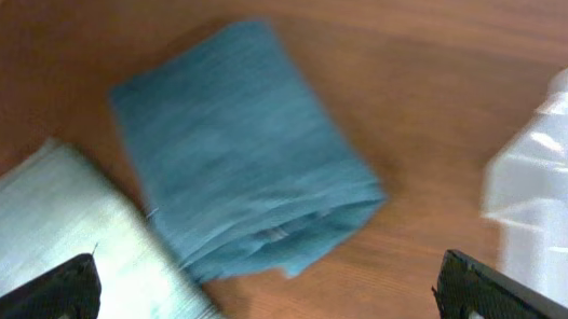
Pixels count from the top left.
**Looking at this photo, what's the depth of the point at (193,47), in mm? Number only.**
358

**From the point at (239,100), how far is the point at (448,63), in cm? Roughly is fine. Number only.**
25

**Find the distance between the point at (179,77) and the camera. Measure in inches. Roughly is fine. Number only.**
14

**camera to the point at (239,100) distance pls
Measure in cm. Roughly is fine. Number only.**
34

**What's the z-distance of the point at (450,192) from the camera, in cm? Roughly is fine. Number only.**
35

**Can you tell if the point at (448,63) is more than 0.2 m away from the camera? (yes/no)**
Yes.

